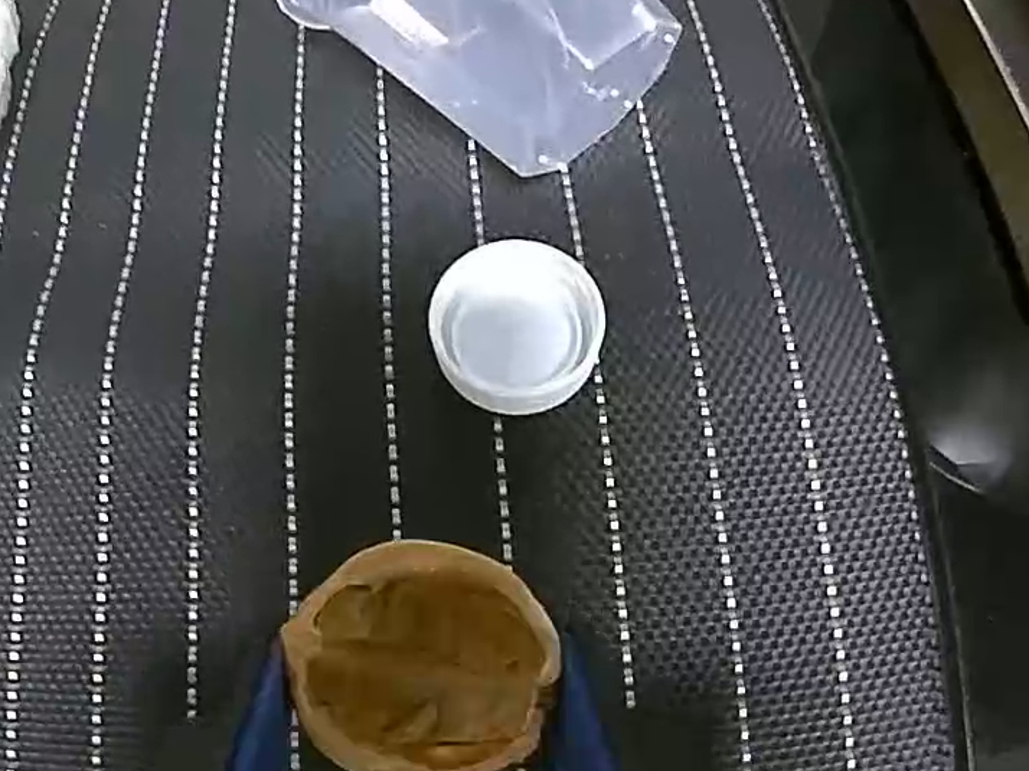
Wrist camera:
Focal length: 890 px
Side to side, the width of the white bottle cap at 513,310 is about 3.2 centimetres.
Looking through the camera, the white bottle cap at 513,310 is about 16.4 centimetres away.
